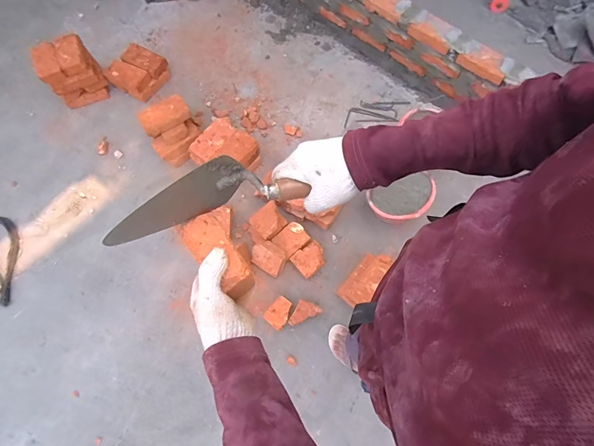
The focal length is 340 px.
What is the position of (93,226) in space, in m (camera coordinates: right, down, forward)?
(-0.859, 0.013, 1.452)

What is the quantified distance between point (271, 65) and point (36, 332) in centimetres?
152.9

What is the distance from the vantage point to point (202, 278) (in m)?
0.395

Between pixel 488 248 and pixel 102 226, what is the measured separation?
1.524m

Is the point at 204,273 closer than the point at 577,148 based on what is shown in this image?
No

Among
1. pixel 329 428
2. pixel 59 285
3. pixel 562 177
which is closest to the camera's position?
pixel 562 177

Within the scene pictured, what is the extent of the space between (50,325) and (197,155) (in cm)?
85.3

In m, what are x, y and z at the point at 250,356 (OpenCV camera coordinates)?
(-0.052, 0.149, 0.384)

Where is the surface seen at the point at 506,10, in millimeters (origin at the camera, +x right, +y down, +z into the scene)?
(1079, -1094, 1774)

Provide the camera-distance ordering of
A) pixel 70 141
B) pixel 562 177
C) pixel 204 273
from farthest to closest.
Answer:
1. pixel 70 141
2. pixel 204 273
3. pixel 562 177

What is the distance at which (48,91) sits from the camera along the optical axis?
1.718 m

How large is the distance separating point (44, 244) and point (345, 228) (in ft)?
4.094

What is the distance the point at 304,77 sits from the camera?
1.691 m

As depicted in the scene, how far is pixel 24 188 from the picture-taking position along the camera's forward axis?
1524mm

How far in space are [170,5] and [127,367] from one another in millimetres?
1800

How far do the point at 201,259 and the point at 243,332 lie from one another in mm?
101

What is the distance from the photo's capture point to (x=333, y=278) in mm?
1343

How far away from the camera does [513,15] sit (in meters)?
1.762

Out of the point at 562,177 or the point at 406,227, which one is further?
the point at 406,227

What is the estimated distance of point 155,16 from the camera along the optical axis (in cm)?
184.7

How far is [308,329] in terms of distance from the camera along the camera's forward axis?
126.3 centimetres

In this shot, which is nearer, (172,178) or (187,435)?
(187,435)

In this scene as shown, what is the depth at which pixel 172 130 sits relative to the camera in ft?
4.672
